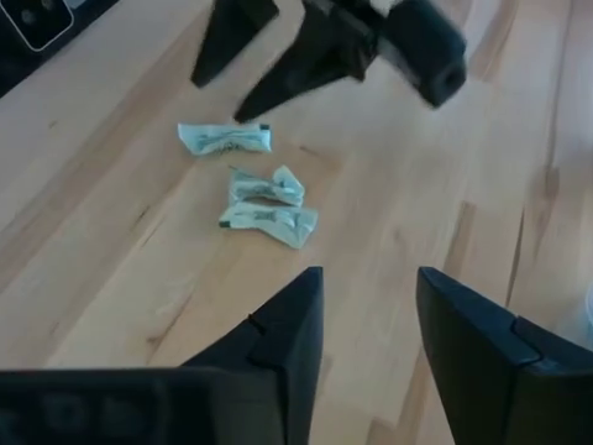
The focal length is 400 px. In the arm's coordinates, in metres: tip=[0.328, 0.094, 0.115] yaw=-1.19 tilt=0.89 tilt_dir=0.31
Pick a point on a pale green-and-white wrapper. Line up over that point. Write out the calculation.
Pale green-and-white wrapper: at (208, 140)
Going straight down, the gripper lands at: (339, 372)
Offset right in the image ≈ -0.089 m
Offset up in the image ≈ 0.142 m
Image right, in the arm's axes = (cos(yaw), sin(yaw)) = (cos(-1.19), sin(-1.19)) = (0.372, -0.928)
Image up, in the arm's axes = (-sin(yaw), cos(yaw)) = (0.928, 0.372)
Move = offset right · image right + offset up · image up = -0.089 · (0.372, -0.928) + 0.142 · (0.928, 0.372) = (0.099, 0.135) m
Goal = tip + move = (0.328, 0.094) + (0.099, 0.135) = (0.427, 0.229) m
Distance to move = √(0.099² + 0.135²) = 0.167 m
Lined up to begin with (within 0.02 m)? 0.167 ≥ 0.02, so no
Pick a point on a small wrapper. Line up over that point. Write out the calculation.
Small wrapper: at (251, 187)
Going straight down, the gripper lands at: (339, 372)
Offset right in the image ≈ -0.057 m
Offset up in the image ≈ 0.106 m
Image right, in the arm's axes = (cos(yaw), sin(yaw)) = (cos(-1.19), sin(-1.19)) = (0.372, -0.928)
Image up, in the arm's axes = (-sin(yaw), cos(yaw)) = (0.928, 0.372)
Move = offset right · image right + offset up · image up = -0.057 · (0.372, -0.928) + 0.106 · (0.928, 0.372) = (0.077, 0.092) m
Goal = tip + move = (0.328, 0.094) + (0.077, 0.092) = (0.405, 0.186) m
Distance to move = √(0.077² + 0.092²) = 0.120 m
Lined up to begin with (within 0.02 m)? 0.120 ≥ 0.02, so no
